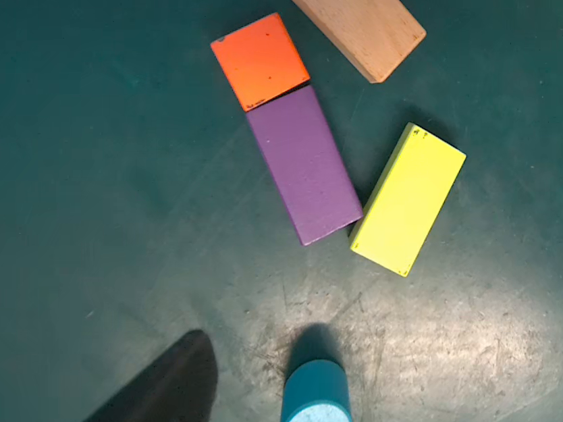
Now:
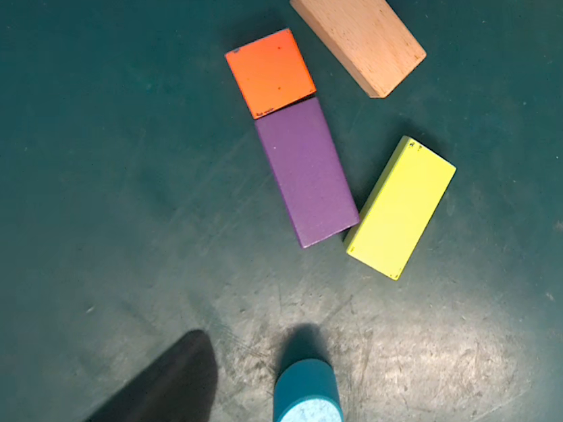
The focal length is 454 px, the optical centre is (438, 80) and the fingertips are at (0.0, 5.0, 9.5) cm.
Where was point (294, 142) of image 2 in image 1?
[288, 134]
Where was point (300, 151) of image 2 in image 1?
[296, 144]
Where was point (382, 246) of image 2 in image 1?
[389, 241]
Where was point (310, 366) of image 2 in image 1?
[318, 368]
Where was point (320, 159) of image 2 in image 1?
[317, 151]
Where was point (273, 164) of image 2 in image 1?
[267, 158]
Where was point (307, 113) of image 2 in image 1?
[301, 102]
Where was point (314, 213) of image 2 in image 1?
[314, 208]
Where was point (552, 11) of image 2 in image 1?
out of view
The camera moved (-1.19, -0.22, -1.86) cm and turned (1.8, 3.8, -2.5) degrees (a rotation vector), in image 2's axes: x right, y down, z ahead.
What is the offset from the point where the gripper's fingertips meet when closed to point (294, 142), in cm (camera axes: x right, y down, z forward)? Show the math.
Same point in image 1: (288, 134)
Lens distortion: small
With the camera's turn undone = (288, 134) rotated by (-1.8, -3.8, 2.5) degrees = (250, 143)
Parallax in x = 250 - 294 = -44 px
Pixels from centre = 250 - 438 = -188 px
Depth = (focal length * move right - pixels from centre * move ahead) / parallax = (454 * (-1.19) - (-188) * (-1.86)) / (-44) = (-540.26 - 349.68) / (-44) = -889.94 / (-44) = 20.2 cm
Right of the camera ≈ -6.4 cm
Down from the camera ≈ 2.5 cm
From the fingertips = (right, down, depth) - fingertips = (-6.4, 2.5, 20.2) - (0.0, 5.0, 9.5) = (-6.4, -2.5, 10.7) cm
Between the fingers? no
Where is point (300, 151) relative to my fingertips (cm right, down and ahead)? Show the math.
Same point in image 1: (296, 144)
Lens distortion: small
With the camera's turn undone = (296, 144) rotated by (-1.8, -3.8, 2.5) degrees = (258, 153)
Parallax in x = 258 - 300 = -42 px
Pixels from centre = 258 - 438 = -180 px
Depth = (focal length * move right - pixels from centre * move ahead) / parallax = (454 * (-1.19) - (-180) * (-1.86)) / (-42) = (-540.26 - 334.8) / (-42) = -875.06 / (-42) = 20.8 cm
Right of the camera ≈ -6.3 cm
Down from the camera ≈ 3.0 cm
From the fingertips = (right, down, depth) - fingertips = (-6.3, 3.0, 20.8) - (0.0, 5.0, 9.5) = (-6.3, -2.0, 11.3) cm
Between the fingers? no
